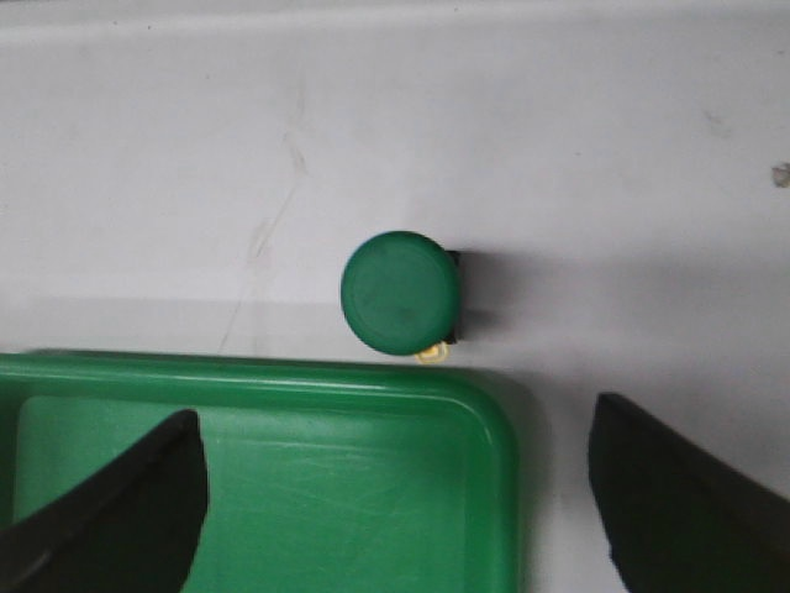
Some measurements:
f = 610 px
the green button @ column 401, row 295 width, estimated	4 cm
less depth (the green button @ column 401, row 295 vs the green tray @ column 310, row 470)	the green button
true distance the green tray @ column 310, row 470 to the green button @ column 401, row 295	12 cm
